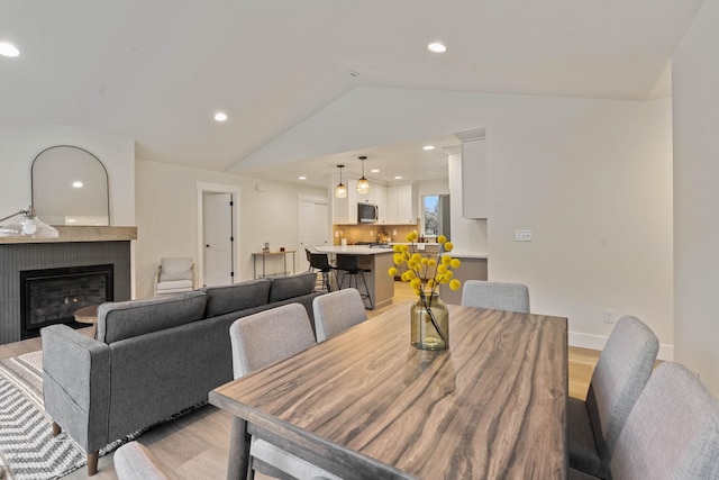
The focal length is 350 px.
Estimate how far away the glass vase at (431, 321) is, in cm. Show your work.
Edge pixels: (430, 293), (430, 350)
True span ≈ 23.3 cm
Apparent span = 350 - 293 = 57 px
Distance = focal length · true span / apparent span = 350 · 23.3 / 57 = 143.1 cm
